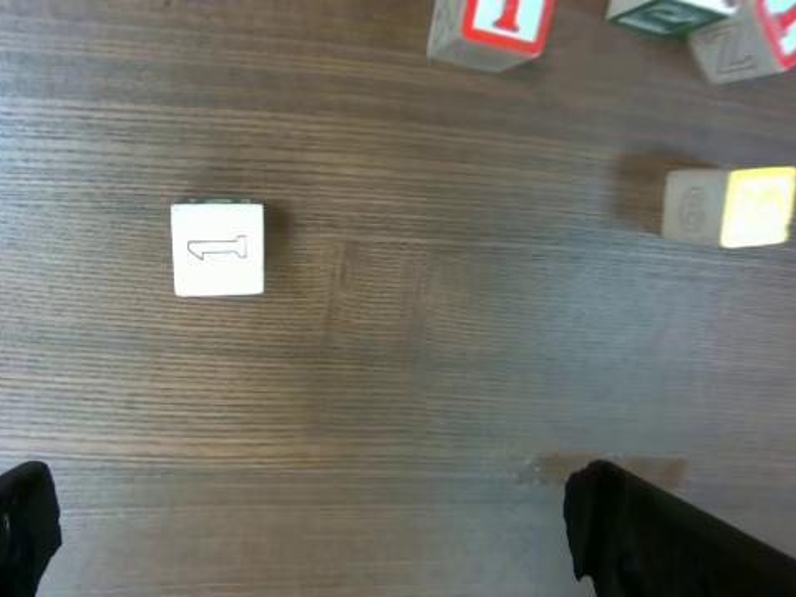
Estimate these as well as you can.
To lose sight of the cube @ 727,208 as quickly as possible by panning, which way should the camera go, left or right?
Left.

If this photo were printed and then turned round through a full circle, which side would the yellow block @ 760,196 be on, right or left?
Right.

